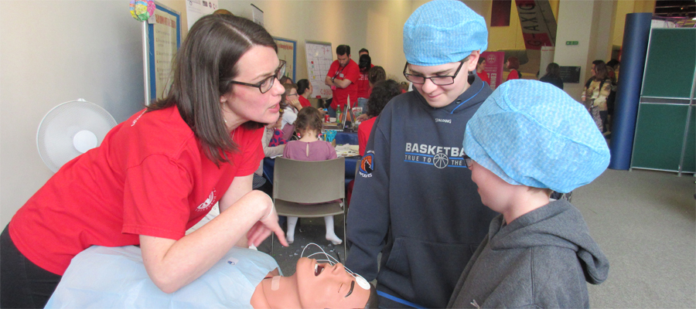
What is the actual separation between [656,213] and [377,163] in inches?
179

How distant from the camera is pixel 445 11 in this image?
1.09m

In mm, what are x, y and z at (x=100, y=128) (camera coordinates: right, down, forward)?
(-1306, -137, 2041)

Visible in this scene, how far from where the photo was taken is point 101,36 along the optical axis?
2.69 m

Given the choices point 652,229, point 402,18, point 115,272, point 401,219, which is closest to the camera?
point 115,272

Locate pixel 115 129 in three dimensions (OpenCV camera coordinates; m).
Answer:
(-0.67, -0.07, 1.11)

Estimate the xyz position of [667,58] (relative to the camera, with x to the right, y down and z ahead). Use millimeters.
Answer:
(4701, -1419, 5707)

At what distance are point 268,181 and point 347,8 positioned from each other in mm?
5792

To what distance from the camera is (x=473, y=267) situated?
3.17 feet

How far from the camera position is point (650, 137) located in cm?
601

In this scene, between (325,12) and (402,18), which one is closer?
(325,12)

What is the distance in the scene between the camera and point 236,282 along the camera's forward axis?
106 cm

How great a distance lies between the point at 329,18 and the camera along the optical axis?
25.6 ft

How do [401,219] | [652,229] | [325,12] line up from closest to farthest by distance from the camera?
[401,219]
[652,229]
[325,12]

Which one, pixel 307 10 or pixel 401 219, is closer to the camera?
pixel 401 219

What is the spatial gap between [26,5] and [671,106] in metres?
7.56

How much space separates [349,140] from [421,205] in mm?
3236

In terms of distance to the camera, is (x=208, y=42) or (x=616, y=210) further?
(x=616, y=210)

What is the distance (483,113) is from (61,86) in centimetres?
247

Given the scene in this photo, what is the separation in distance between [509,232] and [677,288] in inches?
115

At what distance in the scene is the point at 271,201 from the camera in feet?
3.26

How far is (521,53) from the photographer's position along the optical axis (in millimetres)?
13484

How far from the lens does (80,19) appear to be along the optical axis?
244cm
